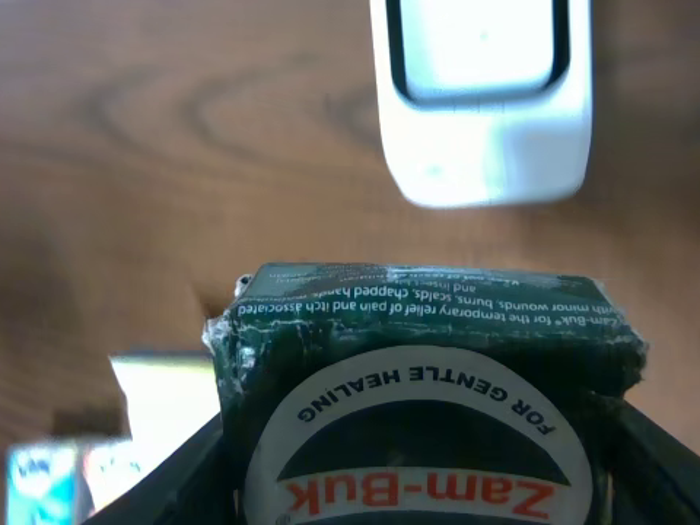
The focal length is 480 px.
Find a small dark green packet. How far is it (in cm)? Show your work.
Pixel: (417, 378)
Endpoints: (220, 394), (621, 394)
Apparent size = 621 − 220 = 401 px
Actual size ≈ 6.0 cm
Depth = focal length × actual size ÷ apparent size = 480 × 6.0 ÷ 401 = 7.2 cm
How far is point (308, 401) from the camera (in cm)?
6.9
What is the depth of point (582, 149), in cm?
22.9
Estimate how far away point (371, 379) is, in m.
0.069
